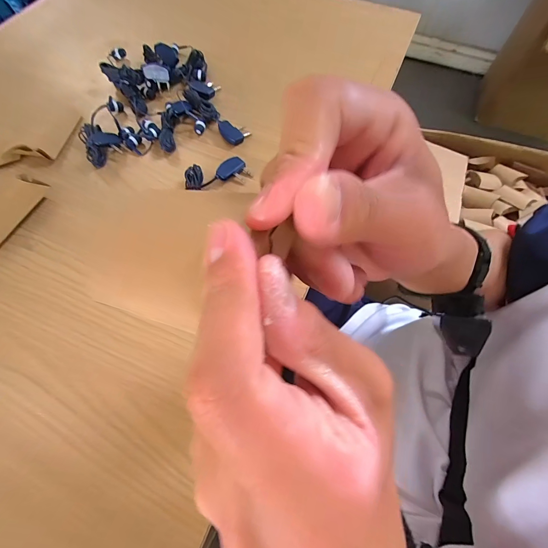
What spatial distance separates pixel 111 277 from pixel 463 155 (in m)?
0.816

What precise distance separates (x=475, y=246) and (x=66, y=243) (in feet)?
1.229

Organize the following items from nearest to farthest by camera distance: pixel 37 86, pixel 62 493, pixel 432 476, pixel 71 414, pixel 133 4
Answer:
pixel 62 493 < pixel 71 414 < pixel 432 476 < pixel 37 86 < pixel 133 4

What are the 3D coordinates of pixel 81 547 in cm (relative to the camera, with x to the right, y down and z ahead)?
(-13.0, 18.5, 19.7)

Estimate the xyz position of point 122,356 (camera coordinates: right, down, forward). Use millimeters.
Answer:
(-133, 72, 256)

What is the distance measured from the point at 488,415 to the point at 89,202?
444mm

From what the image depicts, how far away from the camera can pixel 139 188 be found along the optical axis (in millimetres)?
327

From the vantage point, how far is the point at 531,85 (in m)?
1.197

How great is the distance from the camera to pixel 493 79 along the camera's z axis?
1.211 meters

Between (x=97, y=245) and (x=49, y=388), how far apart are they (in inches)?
5.37

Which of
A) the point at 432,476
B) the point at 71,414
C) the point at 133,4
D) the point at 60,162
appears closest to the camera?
the point at 71,414

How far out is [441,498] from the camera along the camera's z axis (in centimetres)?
28.0

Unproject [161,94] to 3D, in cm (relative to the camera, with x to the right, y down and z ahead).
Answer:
(-14.8, -23.6, 38.3)

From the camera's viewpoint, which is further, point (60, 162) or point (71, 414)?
point (60, 162)

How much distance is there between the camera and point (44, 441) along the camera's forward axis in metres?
0.223

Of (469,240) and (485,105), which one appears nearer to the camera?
(469,240)

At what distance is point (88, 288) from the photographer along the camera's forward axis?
10.95 inches

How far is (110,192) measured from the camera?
325 millimetres

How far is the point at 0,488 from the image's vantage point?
0.684 ft

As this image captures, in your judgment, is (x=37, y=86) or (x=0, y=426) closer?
(x=0, y=426)

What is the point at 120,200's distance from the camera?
1.056 feet

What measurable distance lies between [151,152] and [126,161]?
30mm

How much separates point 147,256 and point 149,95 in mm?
233
